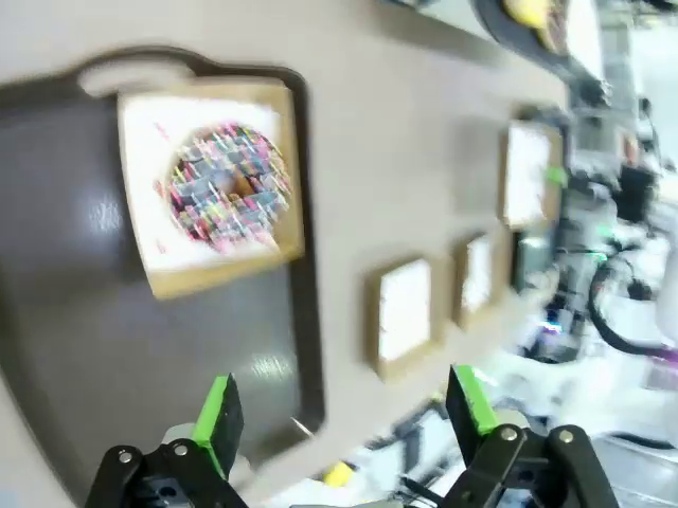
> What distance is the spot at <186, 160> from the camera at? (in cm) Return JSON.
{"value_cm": 24}
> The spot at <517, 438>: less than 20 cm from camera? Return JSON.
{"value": true}
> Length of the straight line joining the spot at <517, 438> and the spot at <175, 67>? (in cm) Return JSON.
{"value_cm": 30}
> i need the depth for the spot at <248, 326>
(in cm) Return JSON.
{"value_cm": 35}
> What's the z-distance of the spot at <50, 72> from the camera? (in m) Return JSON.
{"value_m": 0.19}
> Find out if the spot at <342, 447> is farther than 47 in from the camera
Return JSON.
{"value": false}
